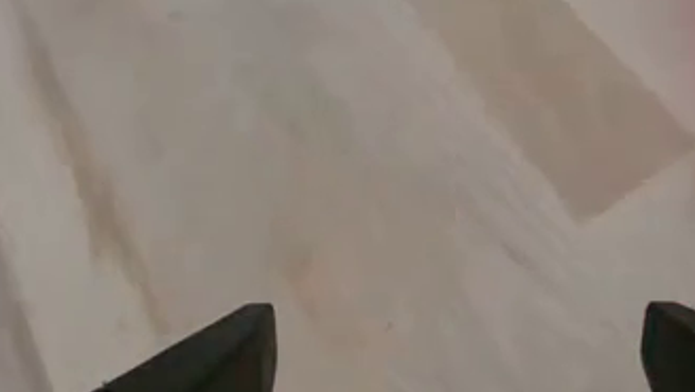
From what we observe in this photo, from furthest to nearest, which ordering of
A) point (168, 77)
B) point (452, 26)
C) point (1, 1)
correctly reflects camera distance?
point (1, 1) → point (168, 77) → point (452, 26)

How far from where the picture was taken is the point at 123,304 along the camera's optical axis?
258 millimetres

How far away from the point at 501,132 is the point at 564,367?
8.4 cm

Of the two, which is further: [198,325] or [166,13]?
[166,13]

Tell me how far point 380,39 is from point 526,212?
92 mm

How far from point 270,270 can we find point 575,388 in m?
0.11

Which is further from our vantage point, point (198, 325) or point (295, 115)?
point (295, 115)

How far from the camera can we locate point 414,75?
261 millimetres

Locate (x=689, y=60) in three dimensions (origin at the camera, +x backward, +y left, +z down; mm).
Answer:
(-233, -120, -48)

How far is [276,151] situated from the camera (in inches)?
10.42

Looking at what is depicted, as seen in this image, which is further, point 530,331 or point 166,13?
point 166,13

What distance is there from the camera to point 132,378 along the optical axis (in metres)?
0.08

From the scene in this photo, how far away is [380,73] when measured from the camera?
0.871 ft

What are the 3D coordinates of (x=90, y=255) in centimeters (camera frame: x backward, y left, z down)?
(-27.0, 9.8, 2.3)

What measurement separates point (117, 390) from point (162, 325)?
0.596ft

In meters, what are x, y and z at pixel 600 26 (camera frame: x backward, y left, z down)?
(-0.248, -0.093, -0.062)

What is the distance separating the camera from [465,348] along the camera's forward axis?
0.22 m

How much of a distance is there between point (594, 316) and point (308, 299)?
0.313 feet

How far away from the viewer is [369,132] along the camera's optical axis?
257mm

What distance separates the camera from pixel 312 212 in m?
0.25

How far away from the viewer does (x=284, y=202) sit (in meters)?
0.26

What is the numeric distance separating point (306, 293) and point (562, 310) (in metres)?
0.09

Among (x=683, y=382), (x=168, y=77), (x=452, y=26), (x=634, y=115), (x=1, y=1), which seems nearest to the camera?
(x=683, y=382)
